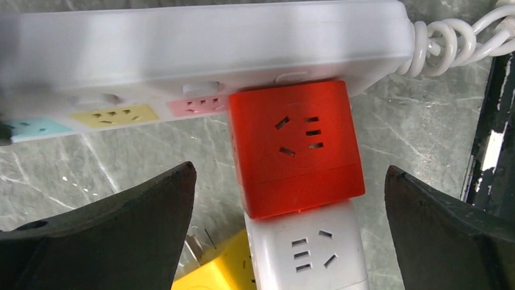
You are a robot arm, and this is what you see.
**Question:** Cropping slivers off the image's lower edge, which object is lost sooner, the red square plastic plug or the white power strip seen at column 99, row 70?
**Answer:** the red square plastic plug

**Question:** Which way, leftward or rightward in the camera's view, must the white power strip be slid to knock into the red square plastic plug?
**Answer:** rightward

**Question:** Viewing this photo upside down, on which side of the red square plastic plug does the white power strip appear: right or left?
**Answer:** right

